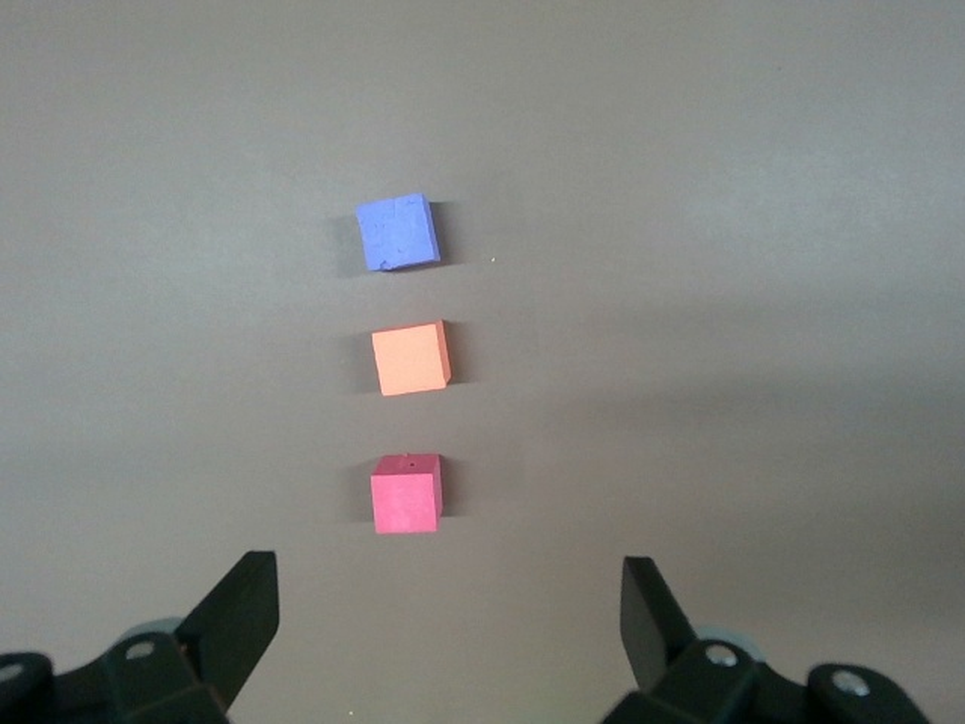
If a loop walks image rows from top to bottom, which of the orange block near (x=410, y=361) or the pinkish-red cube near (x=406, y=496) does it hit last? the pinkish-red cube
If the items were listed from top to bottom as they appear in the image, would the purple-blue cube near (x=398, y=234) come before the orange block near (x=410, y=361)? yes
